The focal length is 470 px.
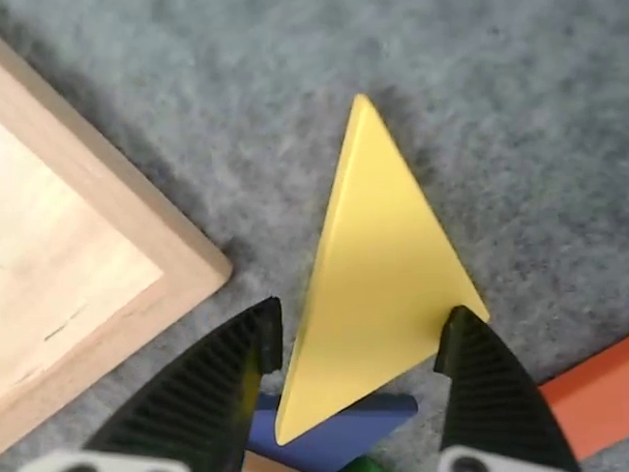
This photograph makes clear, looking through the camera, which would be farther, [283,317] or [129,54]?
[283,317]

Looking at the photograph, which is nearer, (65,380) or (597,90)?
(597,90)

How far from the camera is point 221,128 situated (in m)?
0.107

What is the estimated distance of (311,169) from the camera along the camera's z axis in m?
0.111

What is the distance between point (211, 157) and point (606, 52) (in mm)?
88

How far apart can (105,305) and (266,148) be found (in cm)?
6.2

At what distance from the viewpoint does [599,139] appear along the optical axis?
10.7 centimetres

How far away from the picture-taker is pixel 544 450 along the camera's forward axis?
7.8 cm

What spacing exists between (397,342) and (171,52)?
0.280ft

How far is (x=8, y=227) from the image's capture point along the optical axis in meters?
0.116

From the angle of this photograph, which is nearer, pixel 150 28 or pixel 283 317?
pixel 150 28

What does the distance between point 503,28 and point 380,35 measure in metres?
0.025

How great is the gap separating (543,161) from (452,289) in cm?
3.6

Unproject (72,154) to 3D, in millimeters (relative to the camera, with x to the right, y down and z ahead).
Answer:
(-51, -17, 99)

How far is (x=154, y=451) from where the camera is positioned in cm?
7.7

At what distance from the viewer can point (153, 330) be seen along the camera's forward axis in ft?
0.395

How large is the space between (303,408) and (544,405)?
5.9 cm

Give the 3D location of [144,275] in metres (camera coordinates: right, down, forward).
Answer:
(-0.044, 0.010, 0.121)

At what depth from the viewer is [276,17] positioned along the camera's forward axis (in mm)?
97

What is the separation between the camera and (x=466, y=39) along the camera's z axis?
98 millimetres

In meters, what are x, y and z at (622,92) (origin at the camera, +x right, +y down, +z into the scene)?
(0.066, -0.031, 0.103)
